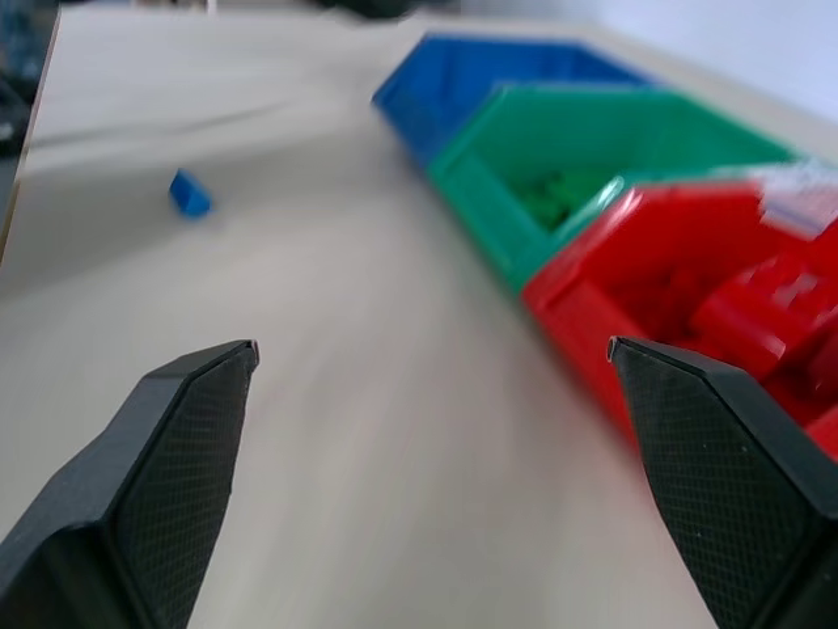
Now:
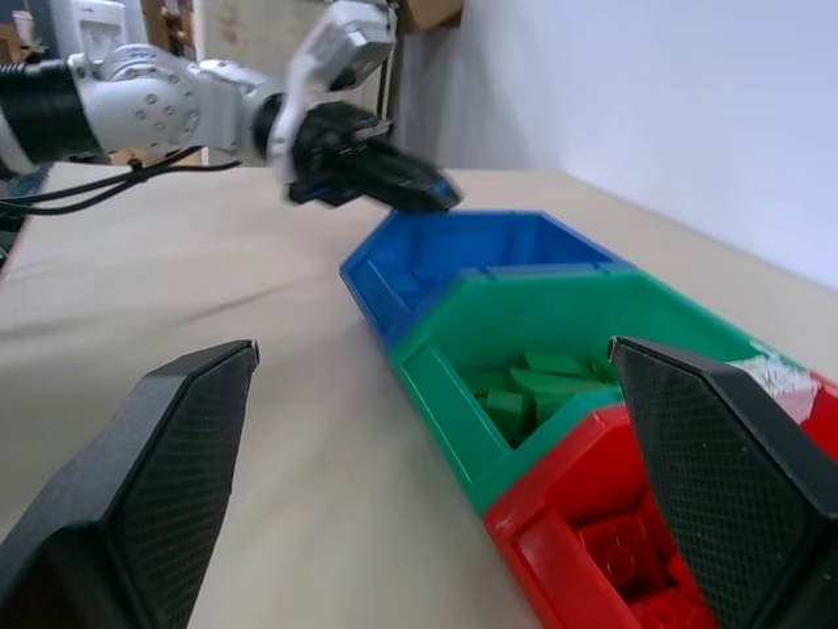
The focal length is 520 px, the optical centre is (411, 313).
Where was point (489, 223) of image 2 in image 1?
[526, 49]
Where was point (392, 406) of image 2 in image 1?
[429, 220]
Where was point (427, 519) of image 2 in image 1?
[465, 306]
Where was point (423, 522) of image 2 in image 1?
[462, 307]
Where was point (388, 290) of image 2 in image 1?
[424, 108]
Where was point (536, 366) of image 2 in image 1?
[572, 180]
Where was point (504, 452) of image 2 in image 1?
[541, 235]
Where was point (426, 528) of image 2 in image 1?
[464, 312]
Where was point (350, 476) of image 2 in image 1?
[393, 272]
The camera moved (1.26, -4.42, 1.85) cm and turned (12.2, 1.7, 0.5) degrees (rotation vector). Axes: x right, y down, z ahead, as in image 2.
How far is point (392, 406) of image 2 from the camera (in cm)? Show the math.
Match in image 1: (429, 220)
Lens distortion: small
With the camera's turn undone = (429, 220) rotated by (-12.2, -1.7, -0.5) degrees = (413, 332)
Disparity in y = 332 − 406 = -74 px
Pixels from centre = 332 − 313 = 19 px
Depth = (focal length × move down − pixels from centre × move ahead) ÷ disparity = (520 × (-4.42) − 19 × 1.85) ÷ (-74) = (-2298.4 − 35.15) ÷ (-74) = -2333.55 ÷ (-74) = 31.5 cm
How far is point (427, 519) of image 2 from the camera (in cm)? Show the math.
Match in image 1: (465, 306)
Lens distortion: small
With the camera's turn undone = (465, 306) rotated by (-12.2, -1.7, -0.5) degrees = (451, 418)
Disparity in y = 418 − 519 = -101 px
Pixels from centre = 418 − 313 = 105 px
Depth = (focal length × move down − pixels from centre × move ahead) ÷ disparity = (520 × (-4.42) − 105 × 1.85) ÷ (-101) = (-2298.4 − 194.25) ÷ (-101) = -2492.65 ÷ (-101) = 24.7 cm
